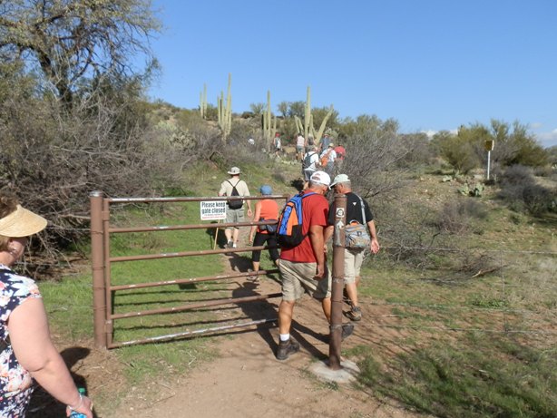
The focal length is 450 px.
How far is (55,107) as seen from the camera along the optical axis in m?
8.21

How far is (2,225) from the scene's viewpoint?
1963 millimetres

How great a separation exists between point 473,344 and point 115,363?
3.80 m

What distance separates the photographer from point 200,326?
16.4 ft

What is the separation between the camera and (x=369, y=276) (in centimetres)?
823

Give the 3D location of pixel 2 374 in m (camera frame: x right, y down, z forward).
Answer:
(-1.15, 0.69, 1.89)

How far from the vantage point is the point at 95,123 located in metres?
8.30

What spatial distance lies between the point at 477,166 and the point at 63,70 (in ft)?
68.7

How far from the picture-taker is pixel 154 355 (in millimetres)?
4199

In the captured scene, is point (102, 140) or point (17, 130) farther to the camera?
point (102, 140)

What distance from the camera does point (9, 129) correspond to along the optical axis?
265 inches

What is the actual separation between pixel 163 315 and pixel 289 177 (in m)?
13.7

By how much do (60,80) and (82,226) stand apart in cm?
342

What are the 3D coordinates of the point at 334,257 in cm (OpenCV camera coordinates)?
(51, 44, 416)

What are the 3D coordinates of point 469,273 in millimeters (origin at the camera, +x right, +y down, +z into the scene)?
(3541, 1194, 8414)

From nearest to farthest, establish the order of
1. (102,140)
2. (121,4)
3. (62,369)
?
(62,369) < (102,140) < (121,4)

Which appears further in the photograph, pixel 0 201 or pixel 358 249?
pixel 358 249

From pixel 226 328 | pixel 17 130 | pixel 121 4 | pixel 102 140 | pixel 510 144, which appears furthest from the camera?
pixel 510 144

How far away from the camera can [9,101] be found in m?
7.10

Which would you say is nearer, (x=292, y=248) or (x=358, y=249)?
(x=292, y=248)

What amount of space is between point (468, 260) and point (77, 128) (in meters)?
7.62

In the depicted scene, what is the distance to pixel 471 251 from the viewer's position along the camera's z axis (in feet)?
30.9

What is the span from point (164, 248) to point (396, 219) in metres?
5.54
